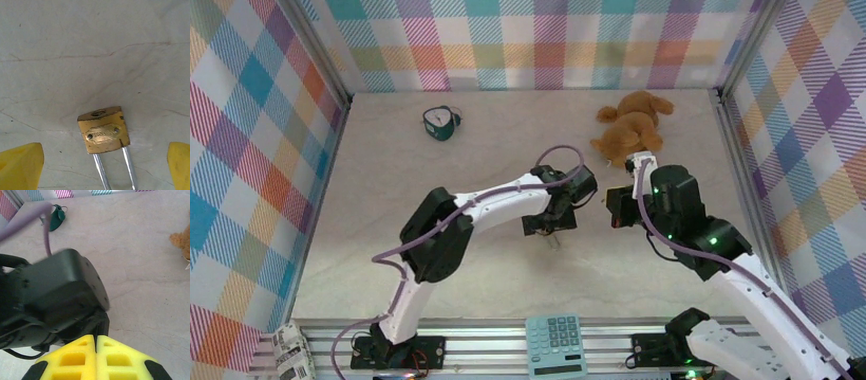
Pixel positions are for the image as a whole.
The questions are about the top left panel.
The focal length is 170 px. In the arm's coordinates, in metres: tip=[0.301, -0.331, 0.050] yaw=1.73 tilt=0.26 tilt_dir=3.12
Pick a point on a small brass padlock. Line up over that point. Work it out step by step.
Small brass padlock: at (102, 129)
Where the gripper would land: (103, 137)
Gap right in the picture ≈ 0.000 m
Gap up in the picture ≈ 0.005 m
Picture right, in the arm's axes = (cos(yaw), sin(yaw)) = (cos(1.73), sin(1.73)) = (-0.159, 0.987)
Picture up, in the arm's axes = (-sin(yaw), cos(yaw)) = (-0.987, -0.159)
Move = gap right · picture right + gap up · picture up = 0.000 · (-0.159, 0.987) + 0.005 · (-0.987, -0.159) = (-0.005, -0.001) m
Target = tip + move = (0.301, -0.331) + (-0.005, -0.001) = (0.296, -0.332) m
Length of the move = √((-0.005)² + (-0.001)²) = 0.005 m
Lined up already (within 0.02 m)? 0.005 < 0.02, so yes
